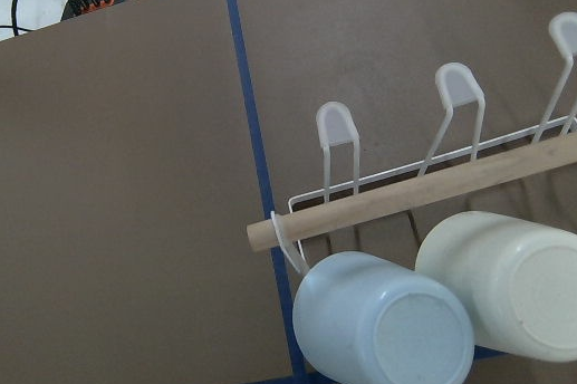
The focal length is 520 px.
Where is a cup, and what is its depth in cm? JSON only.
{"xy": [380, 327], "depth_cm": 23.1}
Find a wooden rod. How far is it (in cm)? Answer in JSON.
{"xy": [560, 151], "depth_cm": 23.2}
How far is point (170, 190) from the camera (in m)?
0.47
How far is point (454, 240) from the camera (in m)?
0.28
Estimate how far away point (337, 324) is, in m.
0.25
